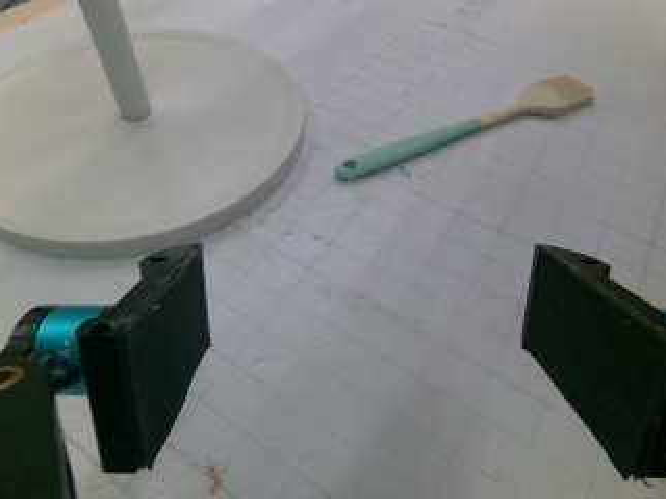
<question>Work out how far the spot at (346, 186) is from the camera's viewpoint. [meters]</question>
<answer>The depth is 0.260 m.</answer>
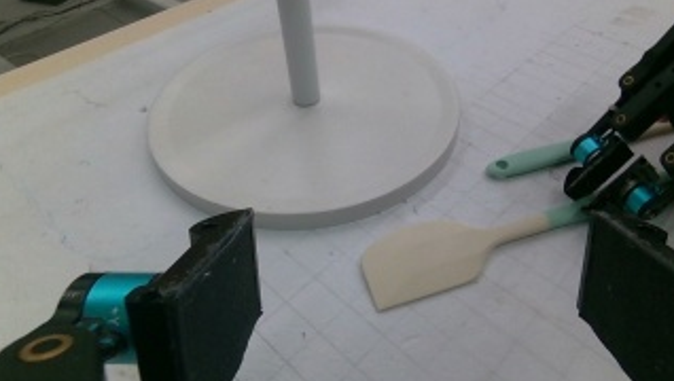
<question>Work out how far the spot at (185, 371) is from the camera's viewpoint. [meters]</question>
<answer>The depth is 0.071 m.</answer>
